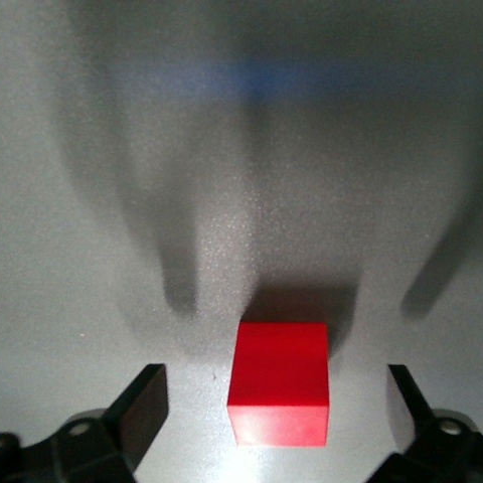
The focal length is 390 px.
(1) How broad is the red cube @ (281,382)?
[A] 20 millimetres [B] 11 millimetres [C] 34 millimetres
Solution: C
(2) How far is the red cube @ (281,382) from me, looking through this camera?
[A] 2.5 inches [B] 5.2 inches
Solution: B
